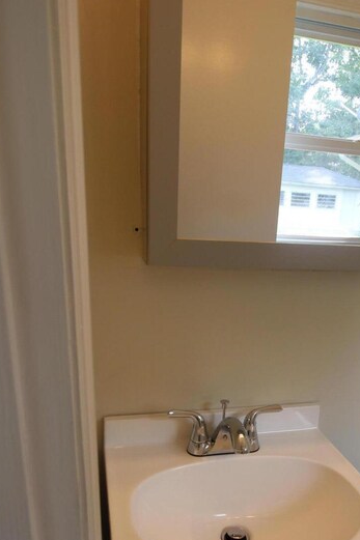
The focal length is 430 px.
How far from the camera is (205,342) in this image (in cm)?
97

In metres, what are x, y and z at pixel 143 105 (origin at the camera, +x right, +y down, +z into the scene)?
(-0.06, -0.28, 0.86)

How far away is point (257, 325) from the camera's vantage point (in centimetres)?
99

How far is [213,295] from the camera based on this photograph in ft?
3.12

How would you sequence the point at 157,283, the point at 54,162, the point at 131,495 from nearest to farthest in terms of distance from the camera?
the point at 54,162
the point at 131,495
the point at 157,283

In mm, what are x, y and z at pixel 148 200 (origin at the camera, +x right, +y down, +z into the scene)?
(-52, -116, 829)

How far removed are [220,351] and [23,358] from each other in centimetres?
69

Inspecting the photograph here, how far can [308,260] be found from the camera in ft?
2.93

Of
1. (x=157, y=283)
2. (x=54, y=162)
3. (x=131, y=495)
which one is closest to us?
(x=54, y=162)

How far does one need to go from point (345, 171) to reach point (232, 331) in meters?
0.41

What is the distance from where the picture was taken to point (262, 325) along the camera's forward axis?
0.99m

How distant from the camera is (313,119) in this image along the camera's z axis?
899mm

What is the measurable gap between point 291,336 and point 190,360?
0.82 ft

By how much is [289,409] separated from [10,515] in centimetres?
80

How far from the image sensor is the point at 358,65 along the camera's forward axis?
920 millimetres

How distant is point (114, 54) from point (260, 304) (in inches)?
21.6

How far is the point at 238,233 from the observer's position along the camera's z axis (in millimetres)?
880

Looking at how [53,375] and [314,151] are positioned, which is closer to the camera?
[53,375]

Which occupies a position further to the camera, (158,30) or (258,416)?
(258,416)

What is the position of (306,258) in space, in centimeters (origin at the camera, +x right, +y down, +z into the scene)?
(26, -2, 89)

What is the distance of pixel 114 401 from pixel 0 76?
761 millimetres

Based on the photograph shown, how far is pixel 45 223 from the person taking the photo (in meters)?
0.33

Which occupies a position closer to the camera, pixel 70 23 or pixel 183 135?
pixel 70 23
